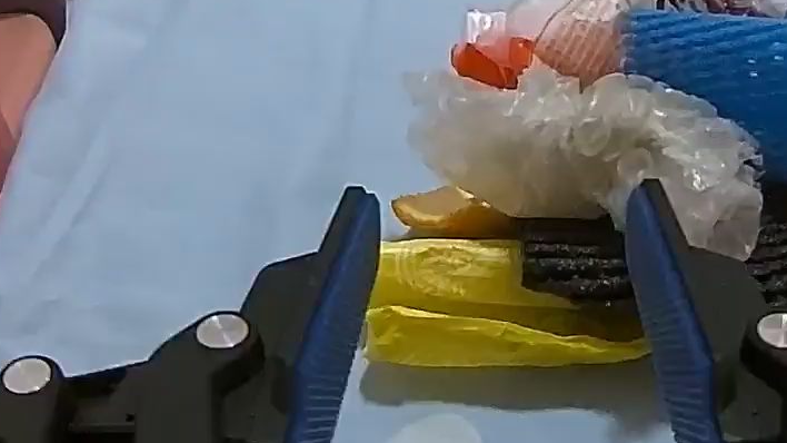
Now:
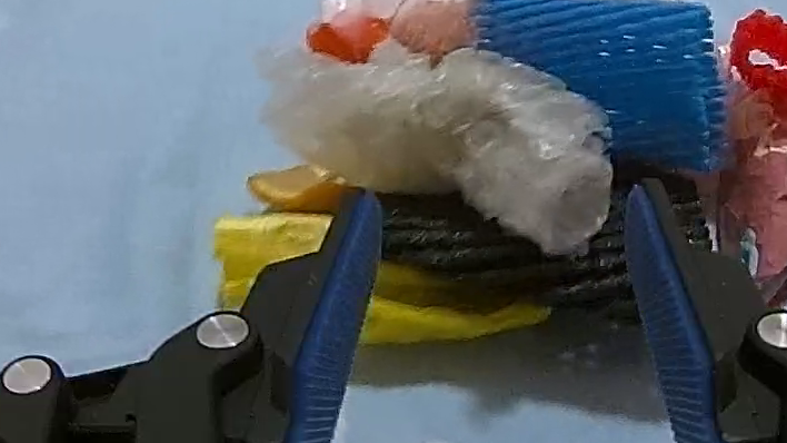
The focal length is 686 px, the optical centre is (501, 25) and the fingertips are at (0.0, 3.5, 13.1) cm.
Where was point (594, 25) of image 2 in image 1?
[742, 44]
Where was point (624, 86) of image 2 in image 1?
[773, 108]
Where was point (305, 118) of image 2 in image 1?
[452, 142]
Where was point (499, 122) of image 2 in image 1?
[651, 151]
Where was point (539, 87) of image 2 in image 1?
[691, 113]
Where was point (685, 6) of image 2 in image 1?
out of view
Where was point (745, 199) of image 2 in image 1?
out of view
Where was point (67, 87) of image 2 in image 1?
[204, 108]
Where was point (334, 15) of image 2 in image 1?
[478, 34]
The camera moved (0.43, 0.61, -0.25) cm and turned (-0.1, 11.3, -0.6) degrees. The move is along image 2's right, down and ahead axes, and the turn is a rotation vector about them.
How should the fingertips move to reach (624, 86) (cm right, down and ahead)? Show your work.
Same point in image 1: (773, 108)
Lens distortion: too large to triangulate
Estimated depth ~ 20.0 cm
Right of the camera = (x - centre x) * depth / focal length = (624 - 501) * 20.0 / 686 = 3.6 cm
Down from the camera = (y - centre y) * depth / focal length = (86 - 25) * 20.0 / 686 = 1.8 cm
From the fingertips = (right, down, depth) - fingertips = (3.6, 1.8, 20.0) - (0.0, 3.5, 13.1) = (3.6, -1.7, 6.9) cm
Between the fingers? no
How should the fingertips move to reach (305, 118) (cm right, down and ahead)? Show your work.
Same point in image 1: (452, 142)
Lens distortion: too large to triangulate
Estimated depth ~ 18.7 cm
Right of the camera ~ -5.6 cm
Down from the camera ~ 2.6 cm
From the fingertips = (right, down, depth) - fingertips = (-5.6, 2.6, 18.7) - (0.0, 3.5, 13.1) = (-5.6, -0.9, 5.6) cm
Between the fingers? no
